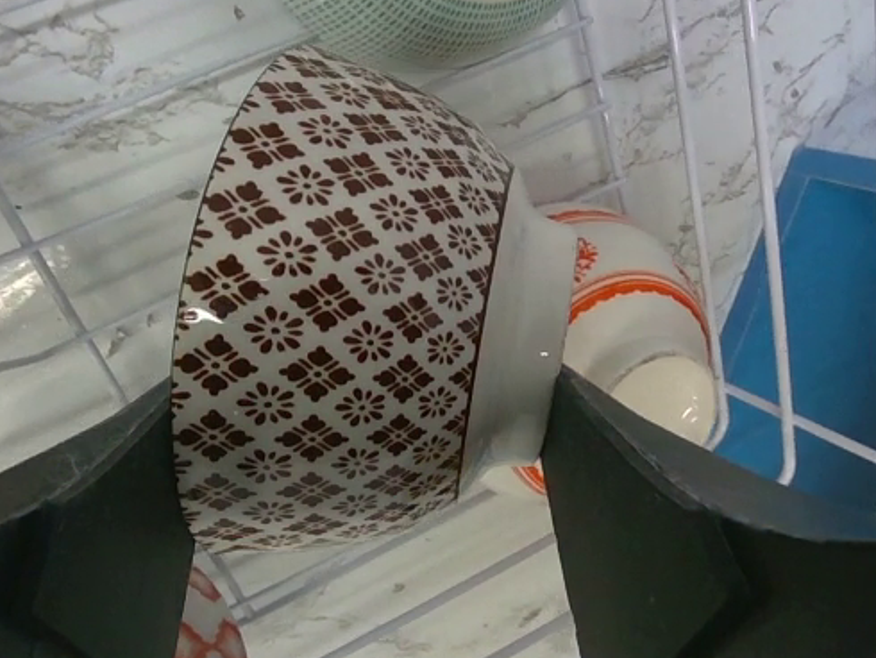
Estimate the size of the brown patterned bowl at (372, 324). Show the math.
Physical span ≈ 9.0 cm
Opposite edges: (340, 540), (405, 84)
Span in the image = √((405 - 340)² + (540 - 84)²) = 461 px
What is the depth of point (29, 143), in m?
0.211
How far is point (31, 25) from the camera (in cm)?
20.1
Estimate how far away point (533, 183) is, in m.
0.269
